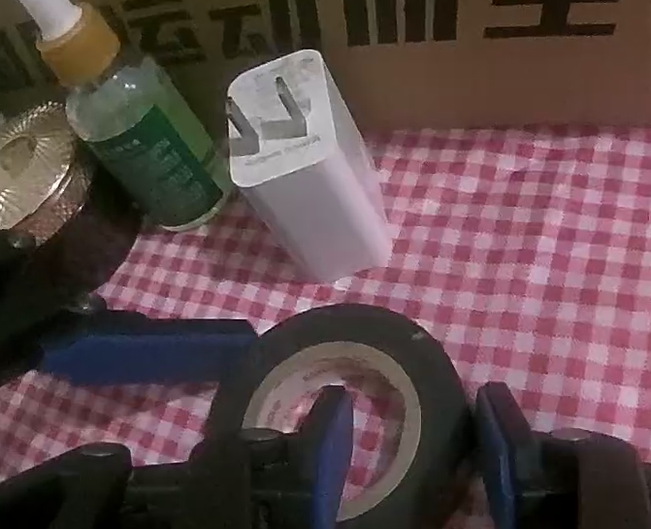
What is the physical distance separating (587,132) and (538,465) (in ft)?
0.435

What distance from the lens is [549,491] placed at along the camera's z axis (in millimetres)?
91

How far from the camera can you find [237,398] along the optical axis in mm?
166

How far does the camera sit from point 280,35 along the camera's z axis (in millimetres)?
199

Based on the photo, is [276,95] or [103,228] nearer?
[276,95]

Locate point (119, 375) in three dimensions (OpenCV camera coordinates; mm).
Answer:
(-52, 28, 176)

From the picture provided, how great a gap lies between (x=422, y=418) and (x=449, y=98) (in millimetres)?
101

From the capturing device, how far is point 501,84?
194mm

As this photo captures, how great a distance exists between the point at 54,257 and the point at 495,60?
14.7cm

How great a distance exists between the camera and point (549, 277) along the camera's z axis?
18.1 cm

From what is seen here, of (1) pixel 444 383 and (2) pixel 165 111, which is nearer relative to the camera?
(1) pixel 444 383

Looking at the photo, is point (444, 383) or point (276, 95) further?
point (276, 95)

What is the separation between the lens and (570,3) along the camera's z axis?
160 mm

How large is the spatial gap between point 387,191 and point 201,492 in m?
0.146

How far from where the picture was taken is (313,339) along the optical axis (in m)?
0.164

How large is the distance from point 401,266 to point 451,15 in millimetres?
70

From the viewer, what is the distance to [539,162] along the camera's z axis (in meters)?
0.202

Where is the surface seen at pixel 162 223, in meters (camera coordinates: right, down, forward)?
(-0.055, -0.013, 0.236)

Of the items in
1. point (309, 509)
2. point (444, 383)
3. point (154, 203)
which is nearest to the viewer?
point (309, 509)

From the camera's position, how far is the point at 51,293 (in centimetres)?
17.1

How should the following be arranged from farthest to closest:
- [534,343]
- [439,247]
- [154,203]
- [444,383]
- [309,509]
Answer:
1. [154,203]
2. [439,247]
3. [534,343]
4. [444,383]
5. [309,509]

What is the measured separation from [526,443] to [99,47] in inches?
6.03

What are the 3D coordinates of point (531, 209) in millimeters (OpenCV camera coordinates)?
(57, -15, 193)
